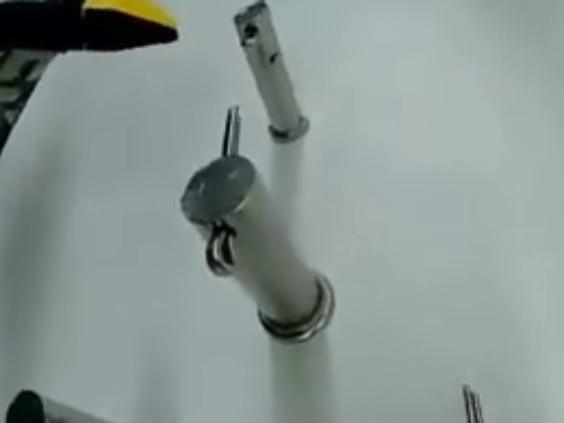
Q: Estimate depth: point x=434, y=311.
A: 0.141m
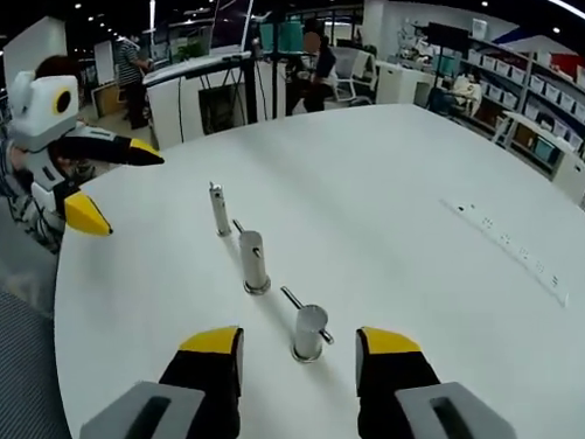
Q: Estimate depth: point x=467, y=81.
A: 2.738m
